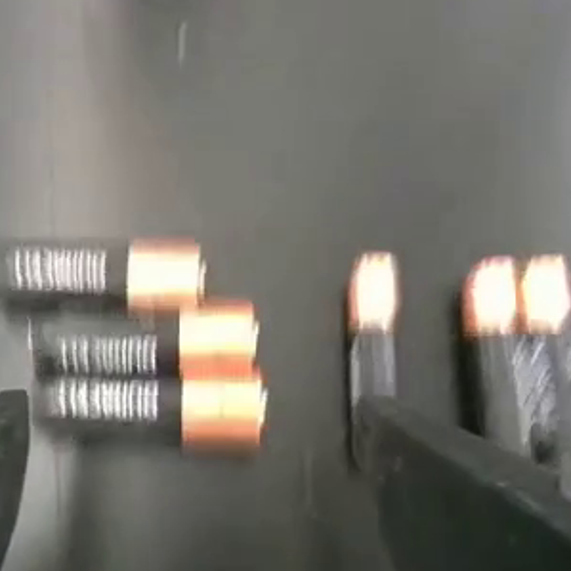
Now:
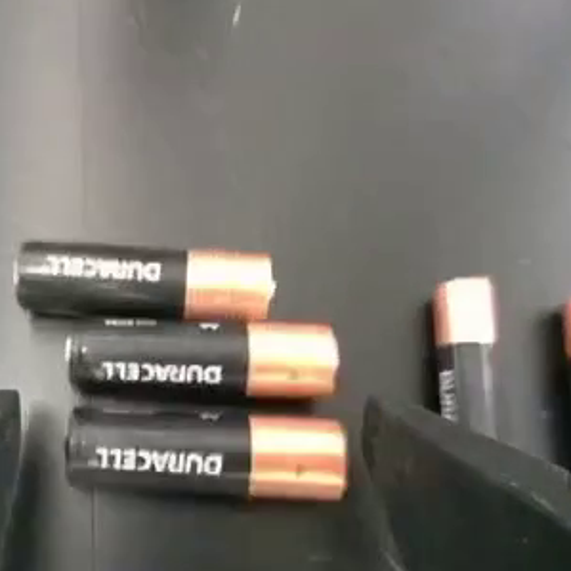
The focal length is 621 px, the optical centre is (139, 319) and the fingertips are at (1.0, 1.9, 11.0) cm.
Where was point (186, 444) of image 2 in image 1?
[131, 415]
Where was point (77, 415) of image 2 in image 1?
[42, 393]
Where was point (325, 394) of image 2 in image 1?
[248, 366]
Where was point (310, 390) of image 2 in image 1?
[234, 363]
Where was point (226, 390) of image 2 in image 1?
[161, 370]
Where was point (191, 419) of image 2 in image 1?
[134, 394]
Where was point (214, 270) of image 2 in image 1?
[150, 265]
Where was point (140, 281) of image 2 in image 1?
[89, 274]
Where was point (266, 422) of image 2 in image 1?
[195, 396]
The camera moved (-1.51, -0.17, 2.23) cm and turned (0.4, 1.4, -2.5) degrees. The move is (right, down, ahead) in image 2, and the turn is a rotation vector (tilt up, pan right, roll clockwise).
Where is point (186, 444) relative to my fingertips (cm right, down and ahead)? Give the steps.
Same point in image 1: (131, 415)
Lens distortion: small
With the camera's turn undone = (131, 415) rotated by (-0.4, -1.4, 2.5) degrees = (112, 419)
Disparity in x = 112 − 186 = -74 px
Pixels from centre = 112 − 139 = -27 px
Depth = (focal length × move right − pixels from centre × move ahead) ÷ disparity = (621 × (-1.51) − (-27) × 2.23) ÷ (-74) = (-937.71 − (-60.21)) ÷ (-74) = -877.5 ÷ (-74) = 11.9 cm
Right of the camera = (x − centre x) × depth ÷ focal length = (186 − 139) × 11.9 ÷ 621 = 0.9 cm
Down from the camera = (y − centre y) × depth ÷ focal length = (444 − 319) × 11.9 ÷ 621 = 2.4 cm
Offset = (right, down, depth) − fingertips = (0.9, 2.4, 11.9) − (1.0, 1.9, 11.0) = (-0.1, 0.5, 0.9) cm
Would the fingertips close on that exact spot? maybe
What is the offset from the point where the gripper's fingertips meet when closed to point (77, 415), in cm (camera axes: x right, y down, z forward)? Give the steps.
Same point in image 1: (42, 393)
Lens distortion: small
With the camera's turn undone = (42, 393) rotated by (-0.4, -1.4, 2.5) degrees = (23, 393)
Disparity in x = 23 − 77 = -54 px
Pixels from centre = 23 − 139 = -116 px
Depth = (focal length × move right − pixels from centre × move ahead) ÷ disparity = (621 × (-1.51) − (-116) × 2.23) ÷ (-54) = (-937.71 − (-258.68)) ÷ (-54) = -679.03 ÷ (-54) = 12.6 cm
Right of the camera = (x − centre x) × depth ÷ focal length = (77 − 139) × 12.6 ÷ 621 = -1.3 cm
Down from the camera = (y − centre y) × depth ÷ focal length = (415 − 319) × 12.6 ÷ 621 = 1.9 cm
Offset = (right, down, depth) − fingertips = (-1.3, 1.9, 12.6) − (1.0, 1.9, 11.0) = (-2.3, 0.0, 1.6) cm
Would the fingertips close on that exact spot? no
